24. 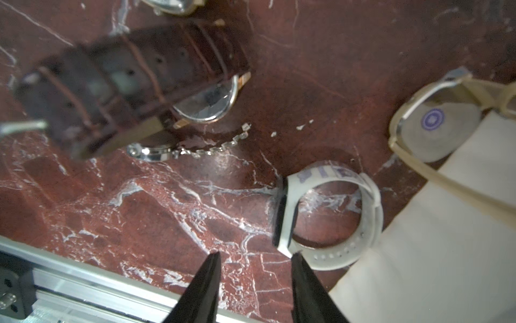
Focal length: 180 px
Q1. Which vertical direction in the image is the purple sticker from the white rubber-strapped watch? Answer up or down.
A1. up

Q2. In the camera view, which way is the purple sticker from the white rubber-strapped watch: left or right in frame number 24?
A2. right

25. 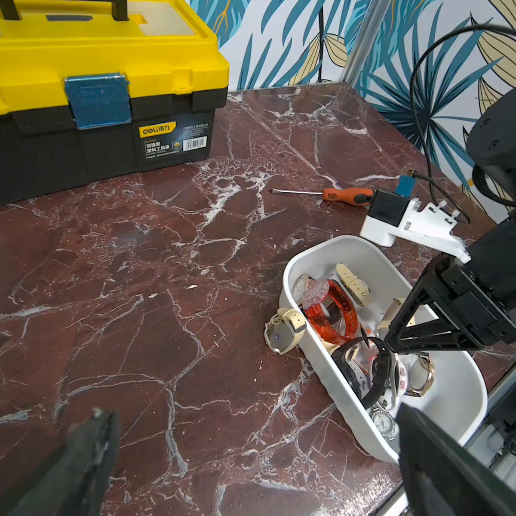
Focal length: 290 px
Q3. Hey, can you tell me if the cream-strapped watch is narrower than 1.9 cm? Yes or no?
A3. no

